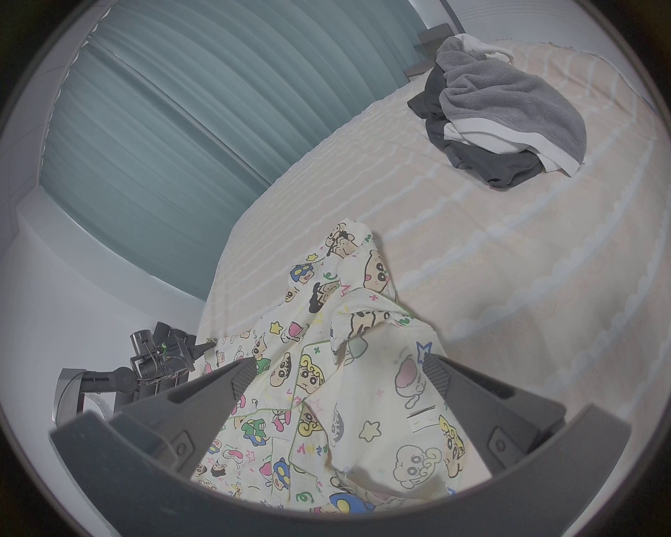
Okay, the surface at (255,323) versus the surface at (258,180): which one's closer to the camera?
The surface at (255,323).
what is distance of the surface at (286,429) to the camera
18.7 cm.
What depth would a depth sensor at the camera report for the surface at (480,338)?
12.7 cm.
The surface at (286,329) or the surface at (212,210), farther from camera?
The surface at (212,210).
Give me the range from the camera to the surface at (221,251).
157.5 cm.
